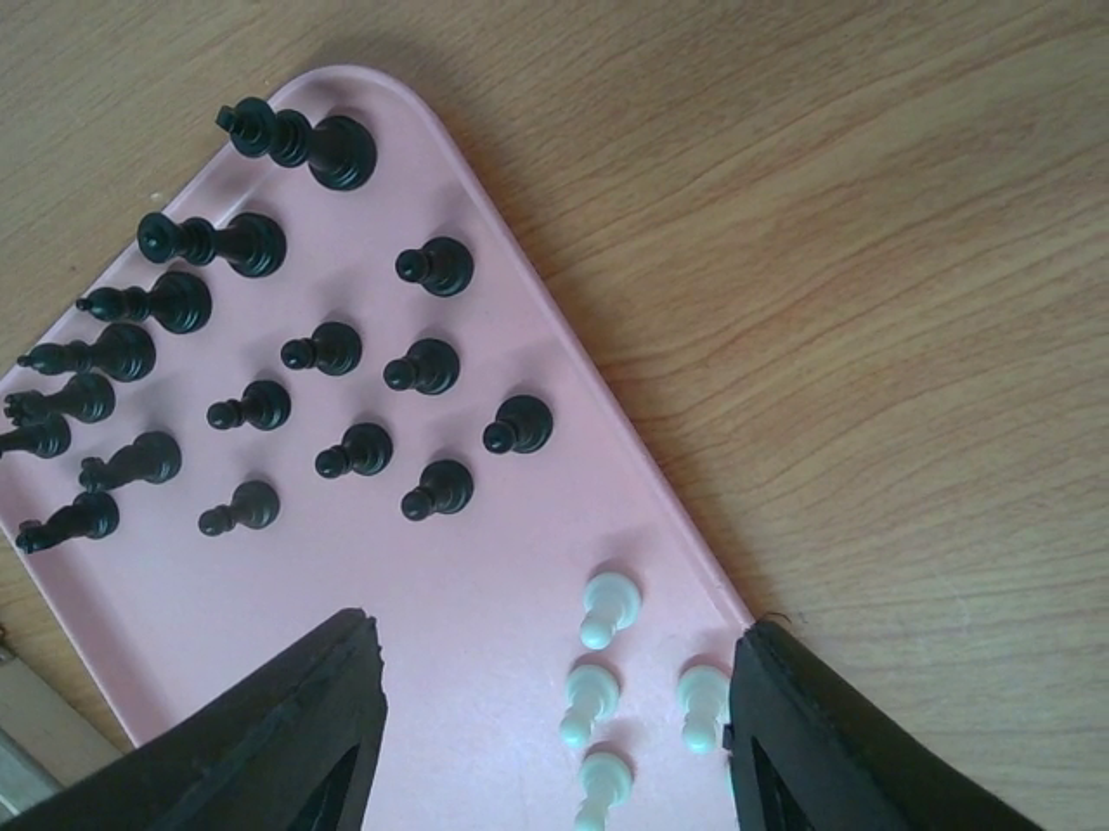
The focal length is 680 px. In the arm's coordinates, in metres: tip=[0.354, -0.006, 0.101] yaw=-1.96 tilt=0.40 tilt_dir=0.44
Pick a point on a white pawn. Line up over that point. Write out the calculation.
White pawn: pixel (614, 598)
Where the gripper would land: (658, 498)
Offset right in the picture ~ -0.011 m
Offset up in the picture ~ -0.031 m
Picture right, in the arm's axes = (cos(yaw), sin(yaw)) = (cos(-1.96), sin(-1.96)) = (-0.379, -0.925)
Picture up, in the arm's axes = (-sin(yaw), cos(yaw)) = (0.925, -0.379)
Move = offset right * picture right + offset up * picture up = -0.011 * (-0.379, -0.925) + (-0.031) * (0.925, -0.379) = (-0.025, 0.022) m
New position = tip + move = (0.354, -0.006) + (-0.025, 0.022) = (0.329, 0.016) m
Length of the move = sqrt((-0.025)**2 + 0.022**2) = 0.033 m
Lined up to begin with (within 0.02 m)? 0.033 >= 0.02, so no
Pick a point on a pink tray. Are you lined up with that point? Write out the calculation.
Pink tray: pixel (170, 613)
Where the gripper would land: (658, 498)
Offset right in the picture ~ -0.176 m
Offset up in the picture ~ -0.064 m
Picture right, in the arm's axes = (cos(yaw), sin(yaw)) = (cos(-1.96), sin(-1.96)) = (-0.379, -0.925)
Picture up, in the arm's axes = (-sin(yaw), cos(yaw)) = (0.925, -0.379)
Move = offset right * picture right + offset up * picture up = -0.176 * (-0.379, -0.925) + (-0.064) * (0.925, -0.379) = (0.008, 0.187) m
New position = tip + move = (0.354, -0.006) + (0.008, 0.187) = (0.362, 0.181) m
Length of the move = sqrt(0.008**2 + 0.187**2) = 0.187 m
Lined up (within 0.02 m)? 0.187 >= 0.02, so no
